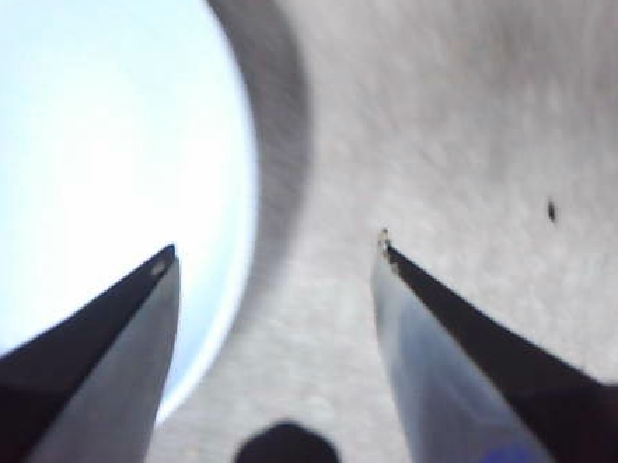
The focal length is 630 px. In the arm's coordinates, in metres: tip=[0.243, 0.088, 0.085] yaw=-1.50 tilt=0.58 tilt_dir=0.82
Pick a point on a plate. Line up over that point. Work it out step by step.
Plate: at (37, 108)
Spot straight below the gripper: (384, 245)
Gap right in the picture ≈ -0.138 m
Gap up in the picture ≈ 0.047 m
Picture right, in the arm's axes = (cos(yaw), sin(yaw)) = (cos(-1.50), sin(-1.50)) = (0.071, -0.997)
Picture up, in the arm's axes = (-sin(yaw), cos(yaw)) = (0.997, 0.071)
Move = gap right × picture right + gap up × picture up = -0.138 × (0.071, -0.997) + 0.047 × (0.997, 0.071) = (0.037, 0.141) m
Target = tip + move = (0.243, 0.088) + (0.037, 0.141) = (0.280, 0.229) m
Distance to move = √(0.037² + 0.141²) = 0.146 m
Lined up before moving (within 0.02 m)? 0.146 ≥ 0.02, so no
